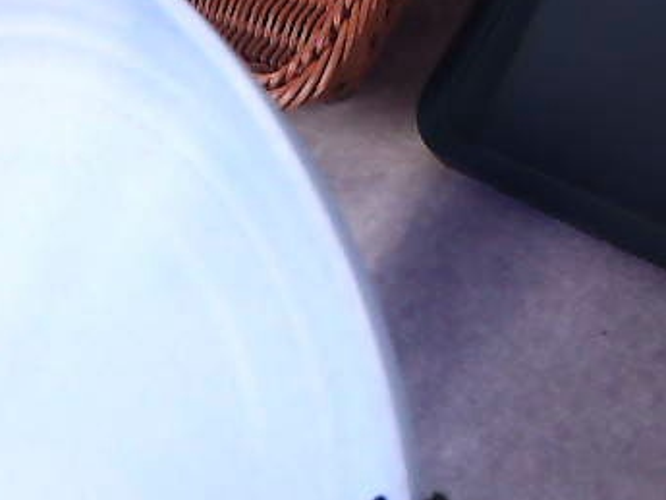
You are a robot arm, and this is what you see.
- depth at the light-blue plate near (64, 336): 18.4 cm.
- farther from lens, the spot at (43, 168) or the spot at (352, 224): The spot at (352, 224).
- range to the spot at (53, 141): 18.0 cm.
- the spot at (136, 419) depth: 17.5 cm.
- the spot at (136, 419) to the light-blue plate near (64, 336) straight line: 2.4 cm.
- direct distance the spot at (298, 251)–the spot at (352, 224): 21.1 cm.
- nearer the camera, the spot at (298, 251) or the spot at (385, 4): The spot at (298, 251).
- the spot at (53, 141) → the spot at (43, 168) length: 0.6 cm.
